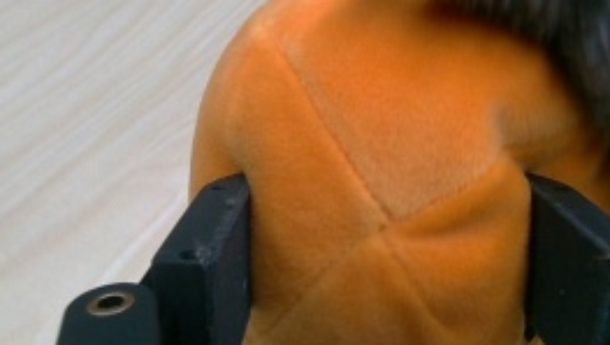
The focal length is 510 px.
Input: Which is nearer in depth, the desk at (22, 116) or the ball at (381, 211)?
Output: The ball
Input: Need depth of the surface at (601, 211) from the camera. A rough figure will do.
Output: 8 cm
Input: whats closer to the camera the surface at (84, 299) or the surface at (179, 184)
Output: The surface at (84, 299)
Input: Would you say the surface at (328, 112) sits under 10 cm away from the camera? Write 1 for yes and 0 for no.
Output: 1
